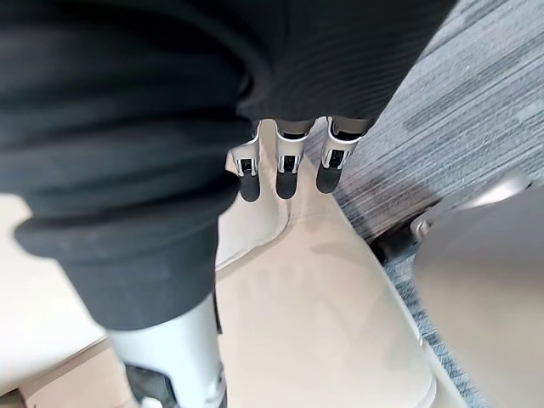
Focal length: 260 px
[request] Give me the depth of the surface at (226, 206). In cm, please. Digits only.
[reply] 6.4
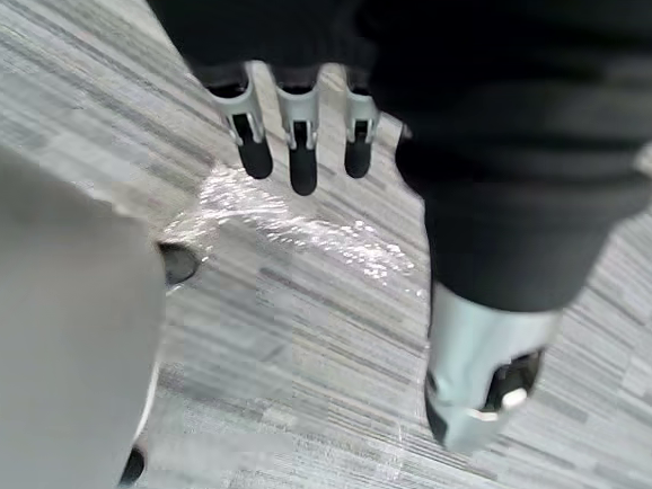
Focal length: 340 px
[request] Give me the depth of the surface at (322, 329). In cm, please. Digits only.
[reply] 56.0
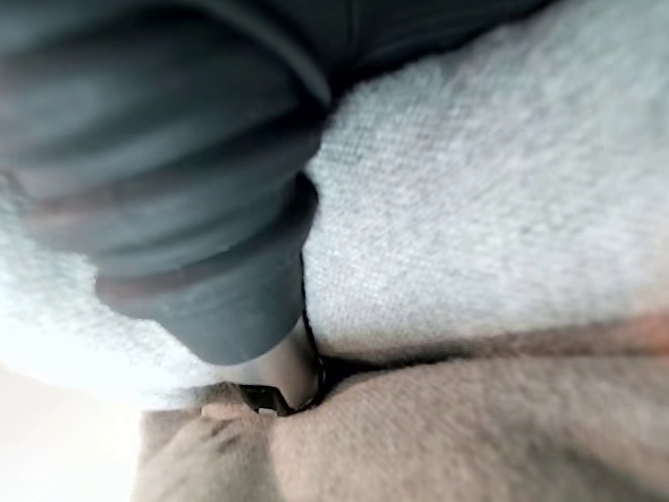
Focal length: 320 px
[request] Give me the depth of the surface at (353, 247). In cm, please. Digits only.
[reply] 6.2
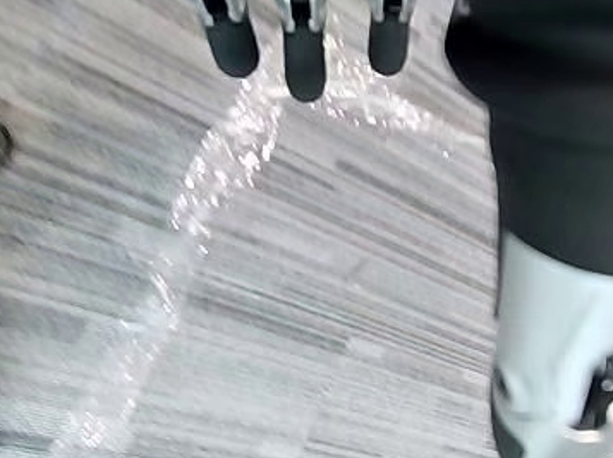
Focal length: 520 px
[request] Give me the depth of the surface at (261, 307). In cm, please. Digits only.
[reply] 61.5
